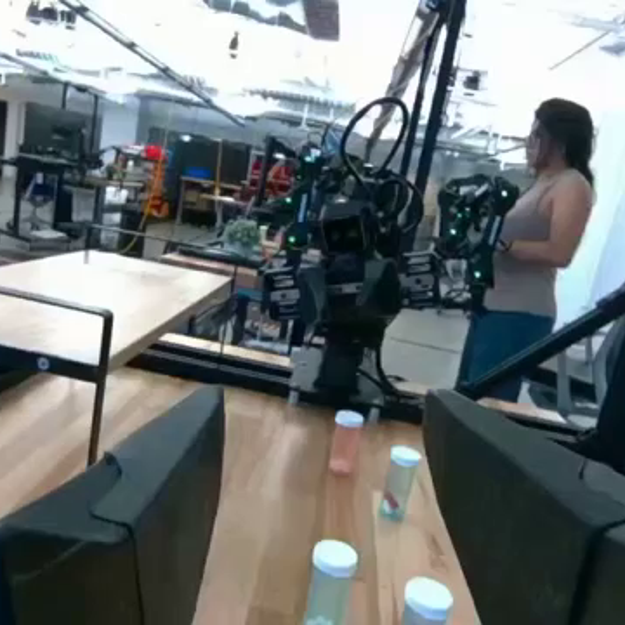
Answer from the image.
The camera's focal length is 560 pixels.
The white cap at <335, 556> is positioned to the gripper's right.
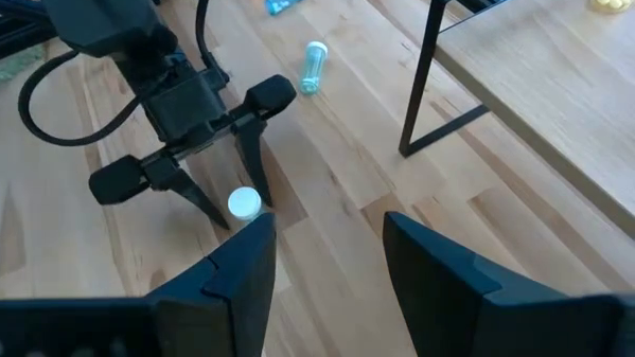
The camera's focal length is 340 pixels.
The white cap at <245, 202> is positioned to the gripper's left.
